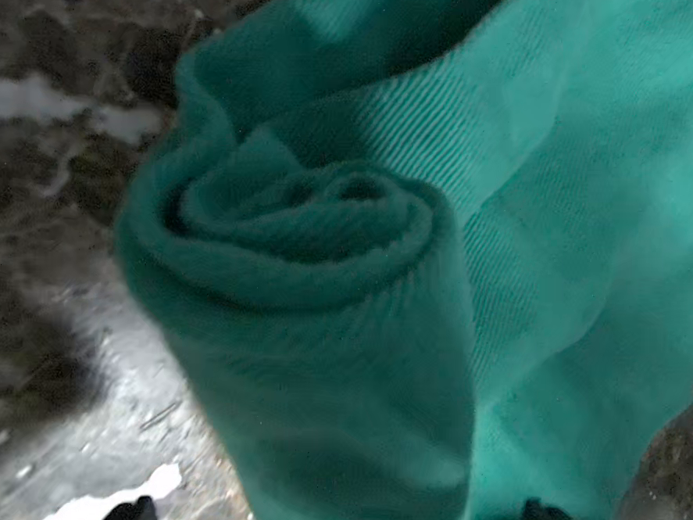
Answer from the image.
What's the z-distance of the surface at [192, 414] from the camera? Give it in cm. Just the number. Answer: 12.8
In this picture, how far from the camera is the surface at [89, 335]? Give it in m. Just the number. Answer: 0.110
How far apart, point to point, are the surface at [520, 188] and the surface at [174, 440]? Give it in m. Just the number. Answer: 0.106
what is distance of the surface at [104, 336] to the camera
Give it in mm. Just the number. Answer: 112
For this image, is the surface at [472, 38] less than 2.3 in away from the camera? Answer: No.
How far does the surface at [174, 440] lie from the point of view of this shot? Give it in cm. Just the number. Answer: 12.7
